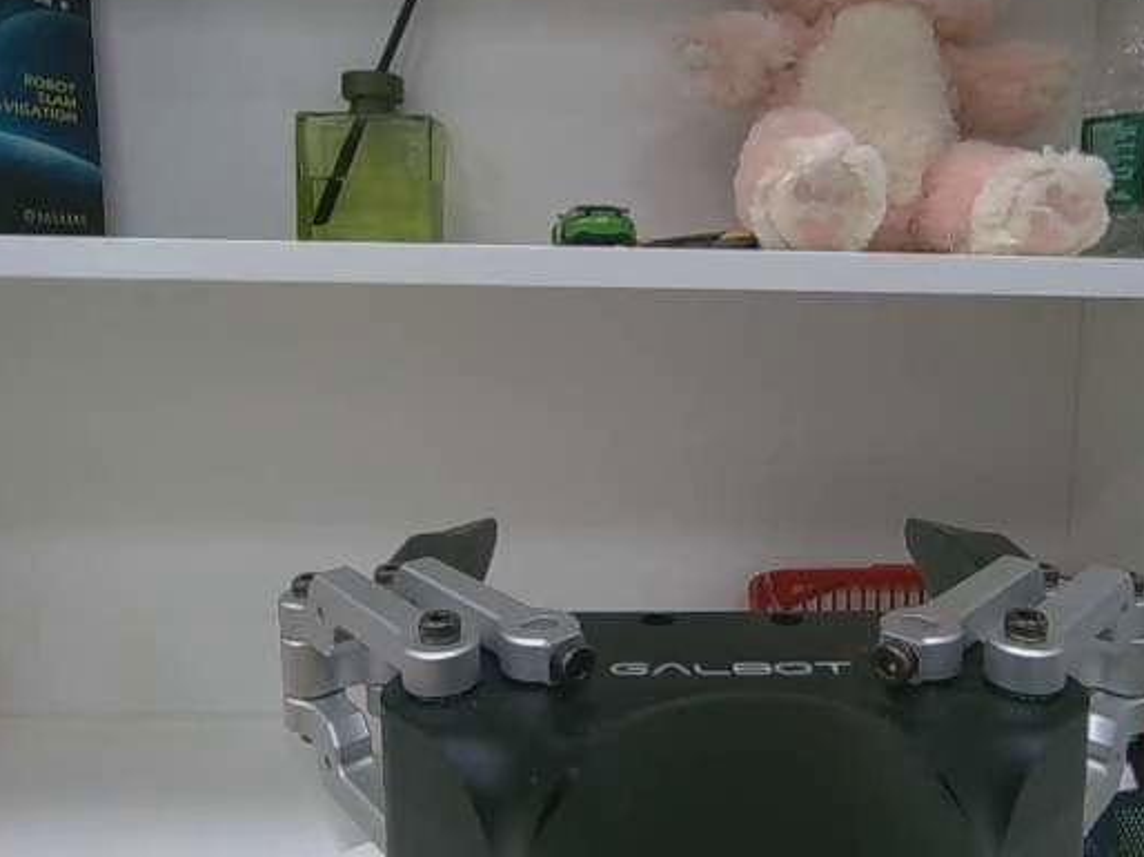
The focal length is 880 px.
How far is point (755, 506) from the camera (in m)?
0.65
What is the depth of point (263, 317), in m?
0.62
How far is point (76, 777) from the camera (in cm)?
56.1
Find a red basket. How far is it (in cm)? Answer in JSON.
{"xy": [880, 588], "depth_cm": 64.3}
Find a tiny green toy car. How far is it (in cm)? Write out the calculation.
Pixel: (593, 223)
Opposite edges: (555, 225), (633, 225)
Size in the image = 633 - 555 = 78 px
Physical size ≈ 4.0 cm
Distance from the camera = focal length * physical size / size in the image = 880 * 4.0 / 78 = 45.1 cm
